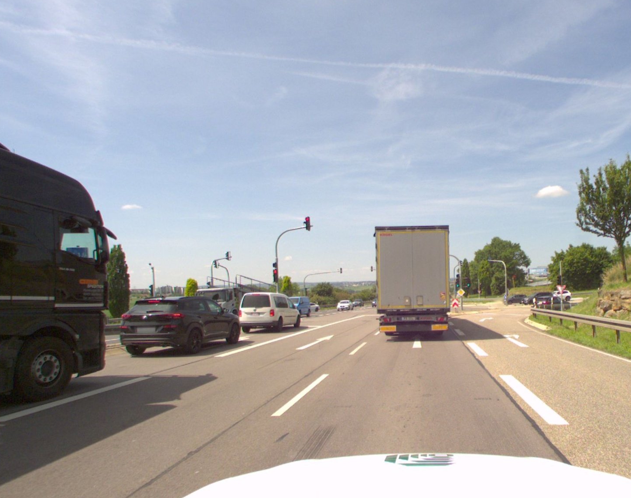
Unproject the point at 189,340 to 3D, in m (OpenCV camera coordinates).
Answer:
(-3.32, 2.58, 12.72)

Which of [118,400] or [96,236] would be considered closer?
[118,400]

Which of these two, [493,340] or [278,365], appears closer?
[278,365]

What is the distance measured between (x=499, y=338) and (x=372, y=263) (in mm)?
5245

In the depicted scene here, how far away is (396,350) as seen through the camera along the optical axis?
39.0 feet

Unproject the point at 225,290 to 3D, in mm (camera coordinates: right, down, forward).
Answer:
(-6423, 3229, 34757)

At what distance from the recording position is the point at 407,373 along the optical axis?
813cm

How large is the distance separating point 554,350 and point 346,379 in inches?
250

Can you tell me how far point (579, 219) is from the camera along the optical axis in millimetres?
16681

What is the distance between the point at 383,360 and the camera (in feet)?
32.8

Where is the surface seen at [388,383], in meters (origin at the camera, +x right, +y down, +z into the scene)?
(1.30, 2.36, 7.26)

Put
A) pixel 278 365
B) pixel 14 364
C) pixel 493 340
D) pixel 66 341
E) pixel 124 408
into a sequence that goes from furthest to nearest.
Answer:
pixel 493 340, pixel 278 365, pixel 66 341, pixel 14 364, pixel 124 408

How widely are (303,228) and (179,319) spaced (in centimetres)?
1666

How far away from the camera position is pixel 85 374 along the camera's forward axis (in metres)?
8.27

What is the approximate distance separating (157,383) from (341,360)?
13.1ft

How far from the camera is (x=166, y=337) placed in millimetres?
12300

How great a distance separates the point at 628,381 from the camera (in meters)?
6.18

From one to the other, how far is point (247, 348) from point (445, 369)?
25.0ft

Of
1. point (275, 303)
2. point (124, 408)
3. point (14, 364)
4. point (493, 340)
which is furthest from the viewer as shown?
point (275, 303)

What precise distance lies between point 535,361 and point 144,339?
10.1 m

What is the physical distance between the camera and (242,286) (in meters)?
37.0

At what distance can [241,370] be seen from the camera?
9.56 meters
